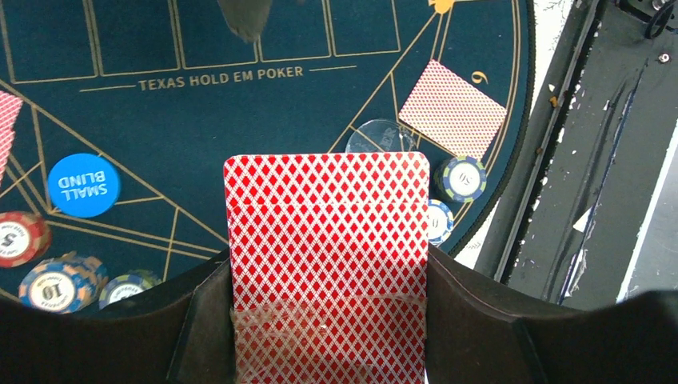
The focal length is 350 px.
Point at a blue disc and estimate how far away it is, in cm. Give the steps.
Pixel: (83, 179)
Endpoints: (48, 189), (119, 181)
Apparent span = √((119 - 48)² + (189 - 181)²) = 71 px
Physical span ≈ 5.2 cm
Depth = focal length × physical span / apparent span = 350 × 5.2 / 71 = 25.6 cm
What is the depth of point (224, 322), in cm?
9.7
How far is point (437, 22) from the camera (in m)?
0.312
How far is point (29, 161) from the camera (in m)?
0.263
